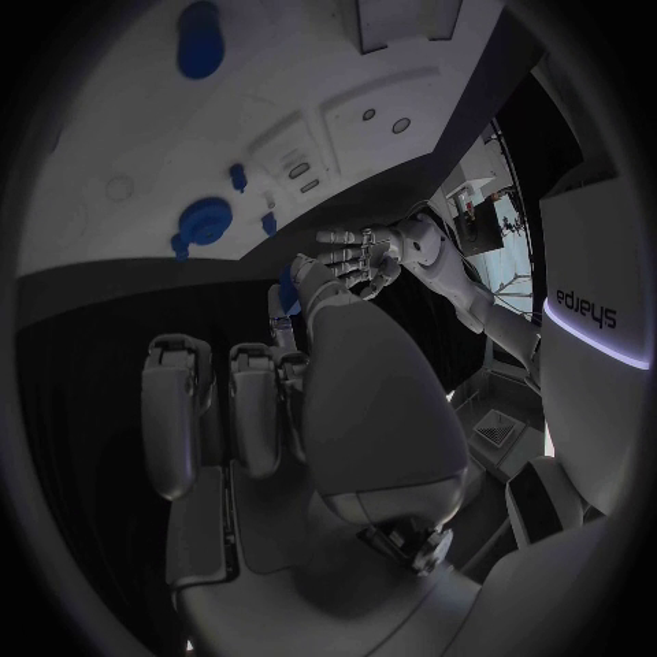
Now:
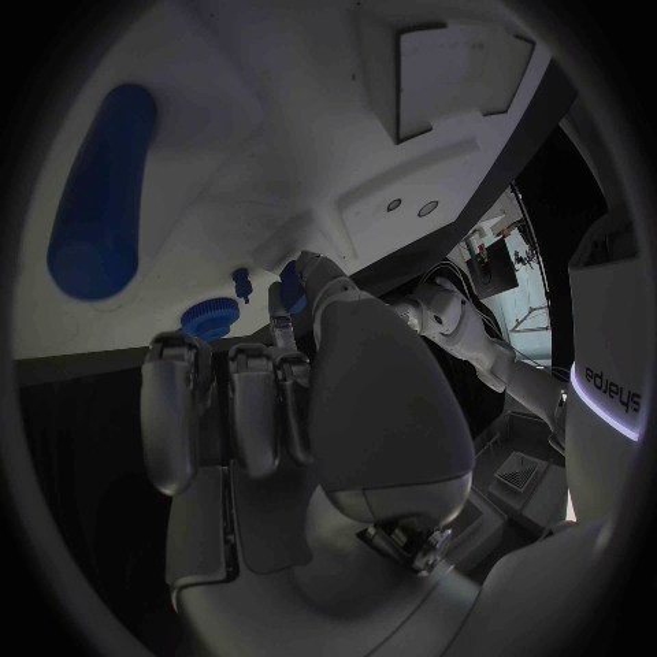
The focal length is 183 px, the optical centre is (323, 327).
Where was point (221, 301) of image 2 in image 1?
[217, 200]
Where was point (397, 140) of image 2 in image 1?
[362, 51]
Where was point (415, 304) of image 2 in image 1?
[396, 233]
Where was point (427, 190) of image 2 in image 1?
[398, 106]
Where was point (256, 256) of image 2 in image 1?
[252, 151]
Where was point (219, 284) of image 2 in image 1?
[218, 178]
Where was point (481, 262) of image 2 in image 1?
[468, 220]
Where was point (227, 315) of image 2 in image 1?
[221, 215]
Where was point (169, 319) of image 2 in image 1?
[168, 220]
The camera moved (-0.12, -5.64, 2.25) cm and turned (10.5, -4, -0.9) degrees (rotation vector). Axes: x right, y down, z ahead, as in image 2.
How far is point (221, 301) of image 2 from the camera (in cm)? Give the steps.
Same point in image 1: (217, 200)
Lens distortion: too large to triangulate
Depth by eye ≈ 15.6 cm
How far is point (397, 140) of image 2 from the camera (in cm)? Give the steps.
Same point in image 1: (362, 51)
Lens distortion: too large to triangulate
Depth by eye ≈ 5.7 cm
